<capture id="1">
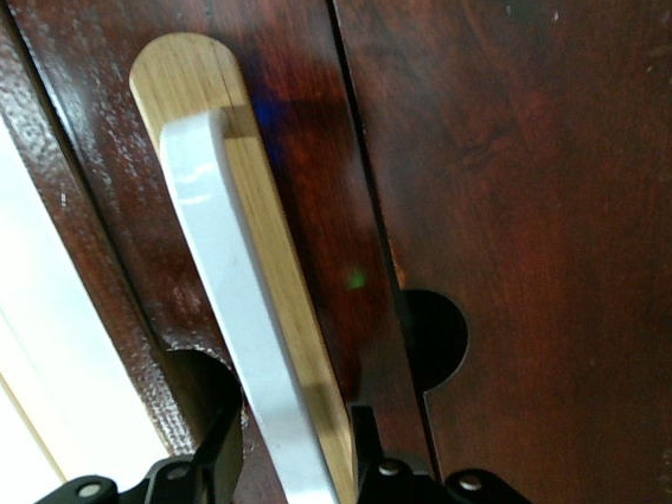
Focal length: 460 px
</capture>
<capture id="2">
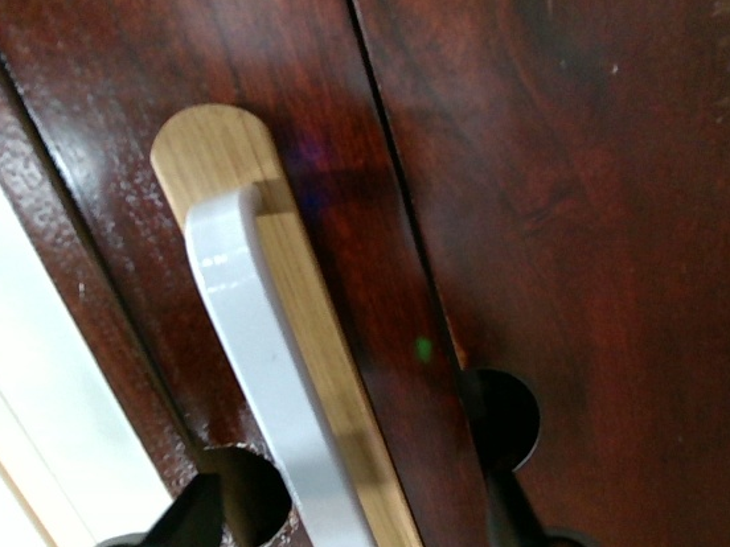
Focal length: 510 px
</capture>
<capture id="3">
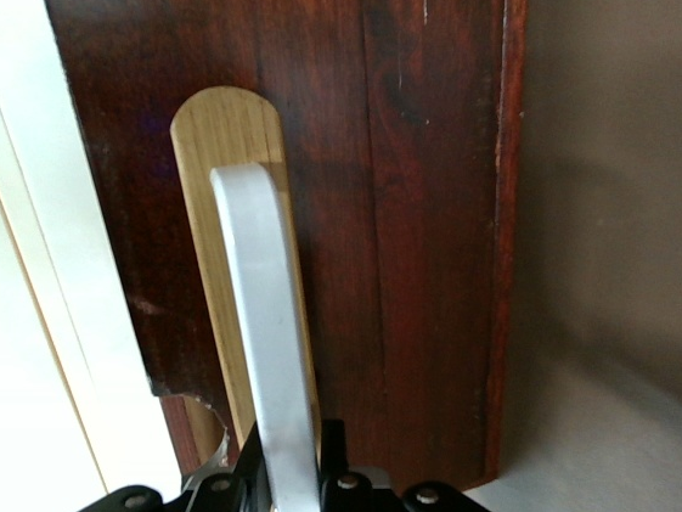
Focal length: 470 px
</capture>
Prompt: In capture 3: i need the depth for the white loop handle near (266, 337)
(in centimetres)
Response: 12.0 centimetres

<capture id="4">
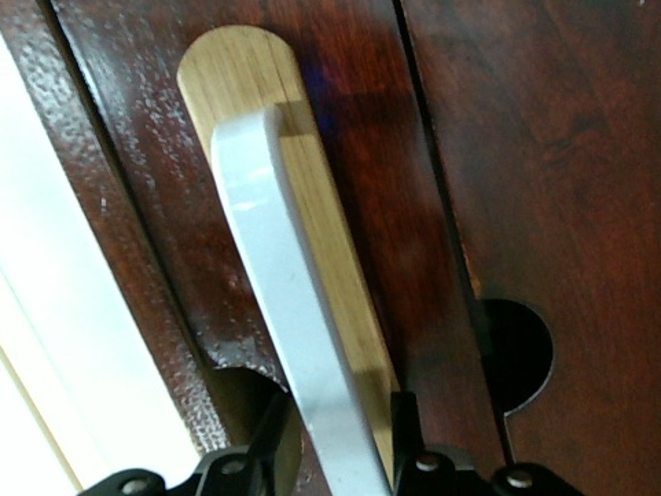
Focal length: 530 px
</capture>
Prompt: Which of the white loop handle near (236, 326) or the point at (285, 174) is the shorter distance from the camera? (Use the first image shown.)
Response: the white loop handle near (236, 326)

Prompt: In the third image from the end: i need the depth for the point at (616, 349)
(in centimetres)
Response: 15.2 centimetres

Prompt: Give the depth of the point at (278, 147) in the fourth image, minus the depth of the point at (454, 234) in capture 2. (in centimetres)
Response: -2.3 centimetres

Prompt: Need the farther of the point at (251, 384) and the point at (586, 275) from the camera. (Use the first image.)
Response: the point at (586, 275)

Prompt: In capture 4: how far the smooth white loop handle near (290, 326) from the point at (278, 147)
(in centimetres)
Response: 4.0 centimetres

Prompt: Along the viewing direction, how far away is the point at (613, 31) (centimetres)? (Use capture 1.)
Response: 13.3 centimetres

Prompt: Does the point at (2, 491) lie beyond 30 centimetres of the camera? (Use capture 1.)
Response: no

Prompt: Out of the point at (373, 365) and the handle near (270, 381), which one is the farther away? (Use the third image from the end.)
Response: the point at (373, 365)

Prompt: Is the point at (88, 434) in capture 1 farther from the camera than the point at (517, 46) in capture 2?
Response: yes

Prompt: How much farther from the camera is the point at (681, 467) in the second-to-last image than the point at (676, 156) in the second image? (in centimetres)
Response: 5.5 centimetres

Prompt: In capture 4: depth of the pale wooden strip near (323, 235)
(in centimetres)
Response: 14.4 centimetres

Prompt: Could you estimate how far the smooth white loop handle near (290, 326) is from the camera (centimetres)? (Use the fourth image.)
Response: 12.3 centimetres

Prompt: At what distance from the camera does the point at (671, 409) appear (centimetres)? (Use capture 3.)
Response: 19.2 centimetres

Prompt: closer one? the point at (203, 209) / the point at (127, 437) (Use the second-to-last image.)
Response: the point at (203, 209)

